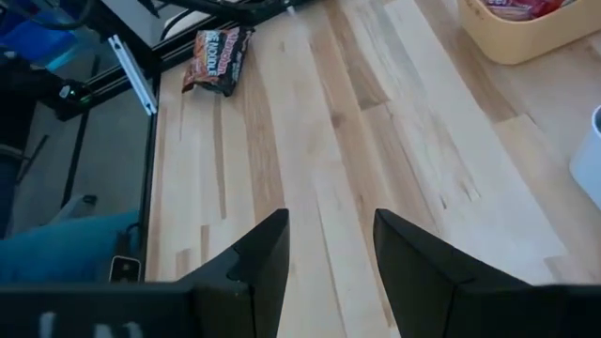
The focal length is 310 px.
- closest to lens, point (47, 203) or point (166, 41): point (166, 41)
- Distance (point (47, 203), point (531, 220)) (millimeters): 2492
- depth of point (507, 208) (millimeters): 303
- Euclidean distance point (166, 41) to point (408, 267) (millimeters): 726
